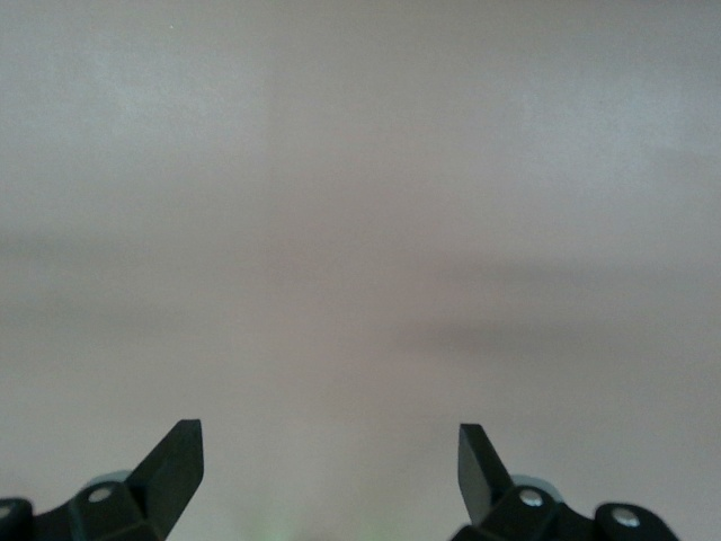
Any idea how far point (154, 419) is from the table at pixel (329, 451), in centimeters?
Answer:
approx 24.5 cm
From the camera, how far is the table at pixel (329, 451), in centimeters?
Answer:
61.3 cm, roughly.
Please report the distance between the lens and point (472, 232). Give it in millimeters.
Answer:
540 mm from the camera.
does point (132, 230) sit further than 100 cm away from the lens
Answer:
No
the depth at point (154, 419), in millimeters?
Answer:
Approximately 595 mm.
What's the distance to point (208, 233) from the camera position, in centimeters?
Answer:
The camera is 53.4 cm from point (208, 233).
